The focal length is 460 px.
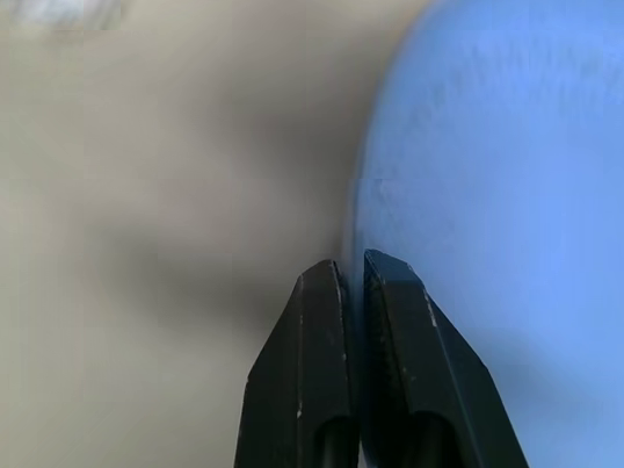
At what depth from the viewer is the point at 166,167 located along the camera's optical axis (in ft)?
0.443

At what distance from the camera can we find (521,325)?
12.3 centimetres

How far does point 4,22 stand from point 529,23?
155mm

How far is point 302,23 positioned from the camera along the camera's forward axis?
0.514 feet

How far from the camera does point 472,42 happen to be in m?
0.134

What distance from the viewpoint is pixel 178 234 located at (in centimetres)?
13.0

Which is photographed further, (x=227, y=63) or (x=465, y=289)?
(x=227, y=63)

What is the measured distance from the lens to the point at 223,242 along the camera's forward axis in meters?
0.132

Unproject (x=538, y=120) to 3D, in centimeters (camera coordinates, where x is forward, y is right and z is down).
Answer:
(14.6, 7.1, -3.6)

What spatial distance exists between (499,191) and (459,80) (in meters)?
0.034

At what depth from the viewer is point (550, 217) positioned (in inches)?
5.43

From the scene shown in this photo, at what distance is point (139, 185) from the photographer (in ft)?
0.432

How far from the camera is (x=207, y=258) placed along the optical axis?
0.426 feet

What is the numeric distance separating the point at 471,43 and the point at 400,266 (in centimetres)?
8.3

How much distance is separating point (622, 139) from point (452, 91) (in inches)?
2.78

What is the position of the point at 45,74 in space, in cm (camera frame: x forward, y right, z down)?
(13.2, -7.8, -4.6)

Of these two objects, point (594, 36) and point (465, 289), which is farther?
point (594, 36)

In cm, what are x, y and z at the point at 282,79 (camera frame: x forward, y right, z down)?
(14.9, -0.9, -5.0)

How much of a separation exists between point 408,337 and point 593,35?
0.459 ft
